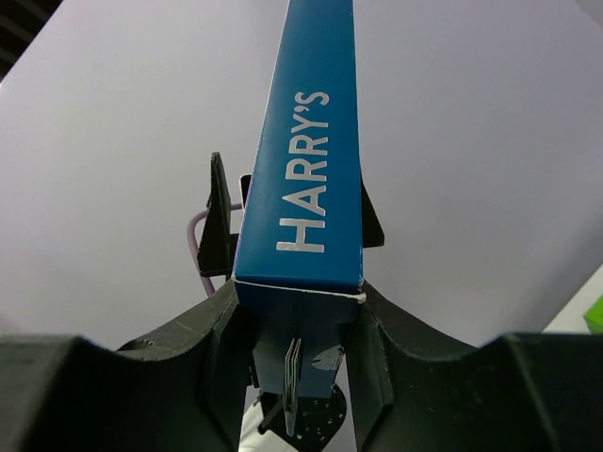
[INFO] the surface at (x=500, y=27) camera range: 59.5 cm
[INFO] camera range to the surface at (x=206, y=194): 58.7 cm
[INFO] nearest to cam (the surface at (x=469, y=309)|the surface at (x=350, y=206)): The surface at (x=350, y=206)
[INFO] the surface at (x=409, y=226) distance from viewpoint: 62.6 cm
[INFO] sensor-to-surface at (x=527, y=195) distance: 64.0 cm
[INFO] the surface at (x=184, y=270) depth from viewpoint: 59.9 cm
